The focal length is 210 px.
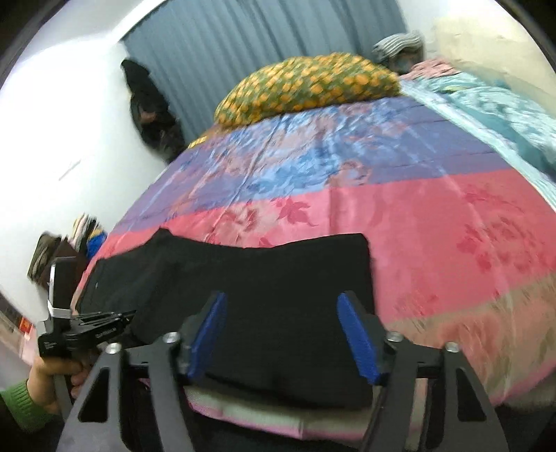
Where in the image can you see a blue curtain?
[243, 39]

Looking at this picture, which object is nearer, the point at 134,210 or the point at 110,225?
the point at 134,210

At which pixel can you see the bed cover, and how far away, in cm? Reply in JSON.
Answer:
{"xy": [433, 215], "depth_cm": 24.3}

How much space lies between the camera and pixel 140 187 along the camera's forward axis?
214.6 centimetres

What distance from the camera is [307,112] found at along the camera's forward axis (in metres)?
0.86

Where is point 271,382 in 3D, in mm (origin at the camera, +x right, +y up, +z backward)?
(-7, -128, -162)

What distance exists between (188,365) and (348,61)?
1148 millimetres

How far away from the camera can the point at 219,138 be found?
100.9cm

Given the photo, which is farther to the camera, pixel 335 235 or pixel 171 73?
pixel 171 73

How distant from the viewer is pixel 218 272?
0.27 m

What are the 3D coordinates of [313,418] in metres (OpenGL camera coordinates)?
(0.029, -0.157, -0.141)

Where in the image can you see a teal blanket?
(504, 111)

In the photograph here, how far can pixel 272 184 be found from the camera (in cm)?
44.5

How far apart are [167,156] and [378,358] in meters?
3.09

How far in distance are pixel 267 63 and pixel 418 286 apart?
8.298 ft

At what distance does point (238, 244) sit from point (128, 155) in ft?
8.43

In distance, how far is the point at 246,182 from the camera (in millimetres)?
494

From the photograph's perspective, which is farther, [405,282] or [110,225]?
[110,225]

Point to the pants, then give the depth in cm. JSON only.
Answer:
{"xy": [278, 271], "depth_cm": 24.9}

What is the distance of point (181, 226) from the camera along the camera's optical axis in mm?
453

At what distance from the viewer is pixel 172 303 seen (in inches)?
10.01
